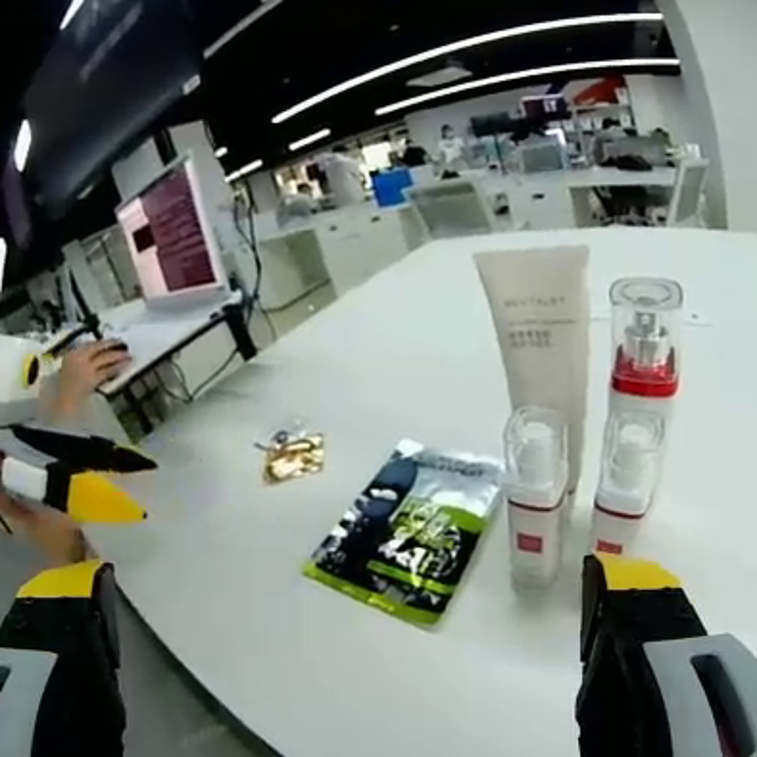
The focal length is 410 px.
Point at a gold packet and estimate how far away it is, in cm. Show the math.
Location: (291, 460)
Opposite edges: (266, 465), (324, 450)
Apparent size = sqrt((324 - 266)^2 + (465 - 450)^2) = 60 px
Physical size: about 6.5 cm
Depth = focal length * physical size / apparent size = 410 * 6.5 / 60 = 44.4 cm
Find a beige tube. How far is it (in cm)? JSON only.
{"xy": [535, 287], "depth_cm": 18.5}
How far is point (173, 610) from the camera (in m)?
0.280
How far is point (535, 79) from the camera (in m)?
4.261
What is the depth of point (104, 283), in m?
4.962
